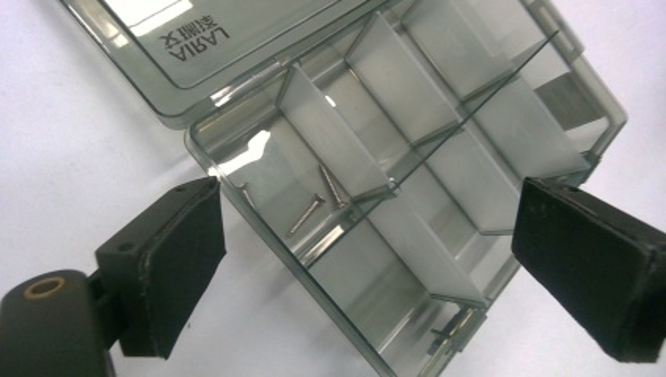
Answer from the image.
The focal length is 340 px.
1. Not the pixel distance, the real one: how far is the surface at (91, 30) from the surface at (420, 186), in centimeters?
It comes to 16.8 cm.
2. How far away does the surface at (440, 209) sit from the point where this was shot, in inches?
I'd say 7.6 in.
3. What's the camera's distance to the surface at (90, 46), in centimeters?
The camera is 15.0 cm from the surface at (90, 46).
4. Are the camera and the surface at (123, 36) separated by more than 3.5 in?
yes
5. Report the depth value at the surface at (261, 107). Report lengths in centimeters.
Around 16.8 cm.
